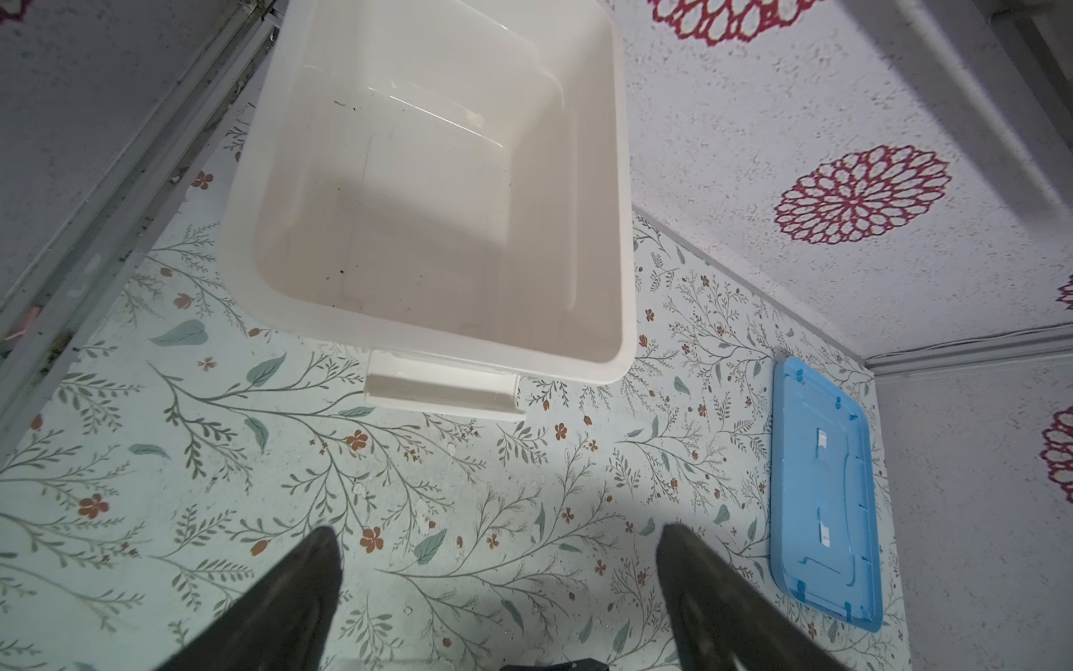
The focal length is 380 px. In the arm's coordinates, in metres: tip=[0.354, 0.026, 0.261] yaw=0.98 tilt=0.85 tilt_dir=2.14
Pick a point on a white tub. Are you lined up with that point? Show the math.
White tub: pixel (426, 229)
Spot straight below the gripper: (374, 483)
Error right in the picture: about 0.031 m
Error up in the picture: about 0.234 m
Picture right, in the arm's axes = (cos(yaw), sin(yaw)) = (cos(0.98), sin(0.98)) = (0.557, 0.830)
Picture up, in the arm's axes = (-sin(yaw), cos(yaw)) = (-0.830, 0.557)
Move = error right * picture right + error up * picture up = 0.031 * (0.557, 0.830) + 0.234 * (-0.830, 0.557) = (-0.177, 0.156) m
Target = tip + move = (0.354, 0.026) + (-0.177, 0.156) = (0.177, 0.182) m
Distance to move = sqrt((-0.177)^2 + 0.156^2) = 0.236 m
Lined up (within 0.02 m)? 0.236 >= 0.02, so no
